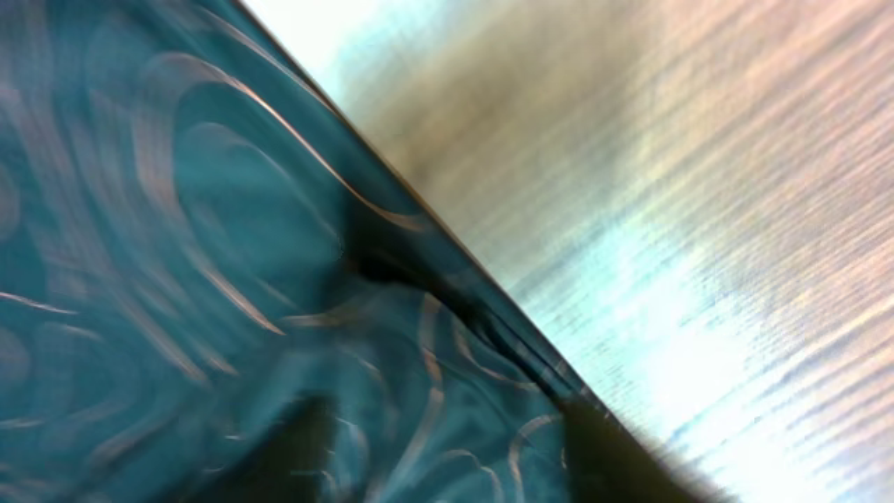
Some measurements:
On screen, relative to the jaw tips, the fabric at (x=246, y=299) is higher.
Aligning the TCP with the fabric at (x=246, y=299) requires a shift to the left.
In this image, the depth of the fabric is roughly 16.1cm.
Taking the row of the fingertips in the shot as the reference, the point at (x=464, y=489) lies below it.
